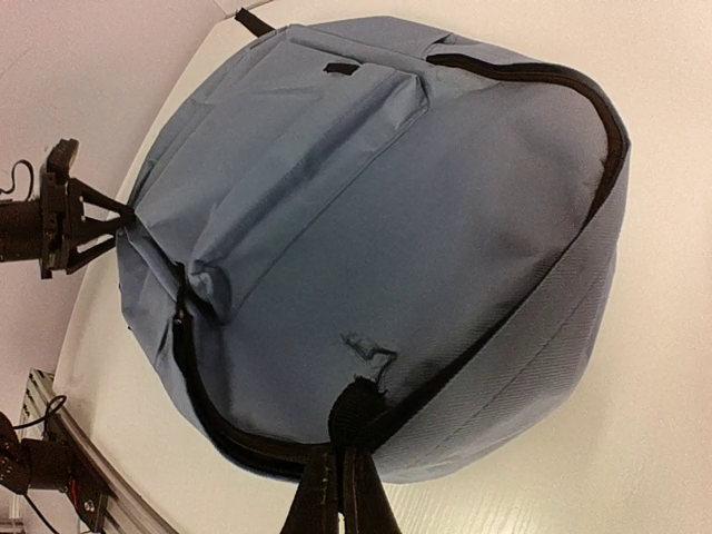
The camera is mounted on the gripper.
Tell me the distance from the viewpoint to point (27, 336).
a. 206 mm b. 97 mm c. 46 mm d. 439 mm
d
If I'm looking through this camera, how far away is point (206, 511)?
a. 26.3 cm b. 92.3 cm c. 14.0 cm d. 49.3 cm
a
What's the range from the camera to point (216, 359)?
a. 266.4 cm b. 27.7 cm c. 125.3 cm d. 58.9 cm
b
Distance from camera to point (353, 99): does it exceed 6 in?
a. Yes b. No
a
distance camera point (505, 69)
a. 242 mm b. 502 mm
a
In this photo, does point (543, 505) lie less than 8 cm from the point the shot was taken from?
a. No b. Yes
a
